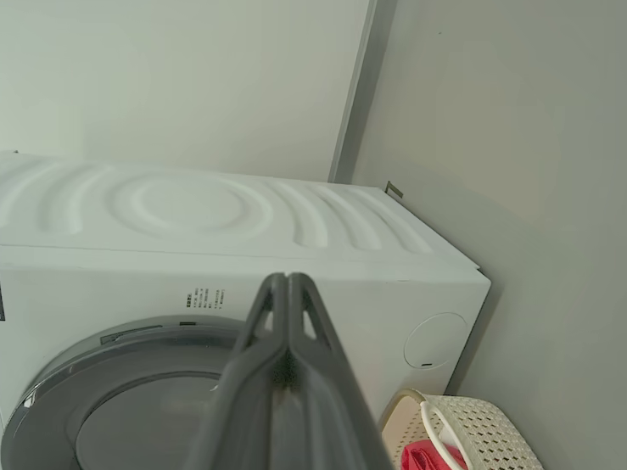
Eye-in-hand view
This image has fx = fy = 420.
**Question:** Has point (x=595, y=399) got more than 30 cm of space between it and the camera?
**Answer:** yes

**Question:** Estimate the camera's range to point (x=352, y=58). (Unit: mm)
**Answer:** 1106 mm.

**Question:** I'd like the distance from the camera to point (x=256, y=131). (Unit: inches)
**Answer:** It's about 43.6 in away.

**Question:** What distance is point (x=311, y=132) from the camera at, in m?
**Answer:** I'd say 1.146 m.

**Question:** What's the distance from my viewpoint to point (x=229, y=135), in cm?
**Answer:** Estimated at 109.1 cm.

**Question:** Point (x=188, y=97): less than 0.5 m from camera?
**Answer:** no

